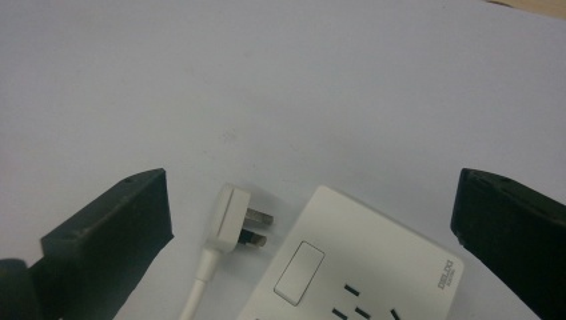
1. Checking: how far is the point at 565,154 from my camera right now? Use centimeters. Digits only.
19
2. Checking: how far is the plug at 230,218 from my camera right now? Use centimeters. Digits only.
15
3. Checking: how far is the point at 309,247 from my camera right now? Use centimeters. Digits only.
15
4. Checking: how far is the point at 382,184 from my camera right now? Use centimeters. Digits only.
19
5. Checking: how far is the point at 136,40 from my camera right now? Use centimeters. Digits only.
27
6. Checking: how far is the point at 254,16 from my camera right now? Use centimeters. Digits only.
27
